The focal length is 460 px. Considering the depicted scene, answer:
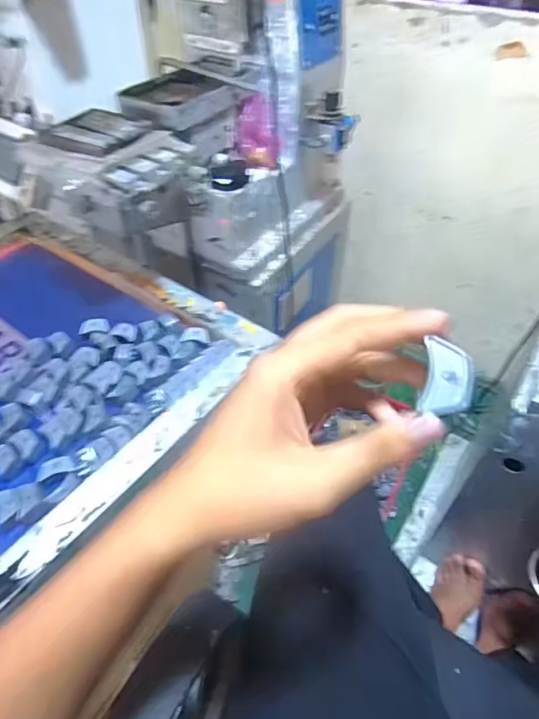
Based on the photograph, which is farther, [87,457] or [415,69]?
[415,69]

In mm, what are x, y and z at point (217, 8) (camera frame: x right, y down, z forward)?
(-70, -466, 605)

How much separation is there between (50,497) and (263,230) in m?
0.514

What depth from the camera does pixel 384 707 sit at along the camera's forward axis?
411 millimetres

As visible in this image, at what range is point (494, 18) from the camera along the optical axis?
0.848 m

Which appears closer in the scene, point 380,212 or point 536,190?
point 536,190

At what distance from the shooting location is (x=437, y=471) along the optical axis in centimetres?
112.3

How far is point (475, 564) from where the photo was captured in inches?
32.86

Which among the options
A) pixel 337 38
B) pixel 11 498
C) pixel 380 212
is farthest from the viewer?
pixel 380 212

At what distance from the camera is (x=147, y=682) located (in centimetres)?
38.3

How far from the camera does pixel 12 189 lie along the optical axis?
0.880 metres

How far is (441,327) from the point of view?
21.8 cm

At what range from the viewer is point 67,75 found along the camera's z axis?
0.873 meters

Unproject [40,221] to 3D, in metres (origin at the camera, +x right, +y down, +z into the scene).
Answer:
(-0.415, -0.249, 0.823)

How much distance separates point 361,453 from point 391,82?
3.518ft

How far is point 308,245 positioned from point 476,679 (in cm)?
67.2

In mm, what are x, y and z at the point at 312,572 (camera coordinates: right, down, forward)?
(46, 228, 486)

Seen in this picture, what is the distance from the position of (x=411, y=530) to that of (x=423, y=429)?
92.5 centimetres

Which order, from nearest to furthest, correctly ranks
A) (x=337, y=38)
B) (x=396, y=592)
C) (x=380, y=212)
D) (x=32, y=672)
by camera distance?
(x=32, y=672), (x=396, y=592), (x=337, y=38), (x=380, y=212)

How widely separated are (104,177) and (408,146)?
85.1 cm

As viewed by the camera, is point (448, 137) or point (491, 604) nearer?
point (491, 604)

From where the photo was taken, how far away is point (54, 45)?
83.1 centimetres

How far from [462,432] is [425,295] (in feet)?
1.307
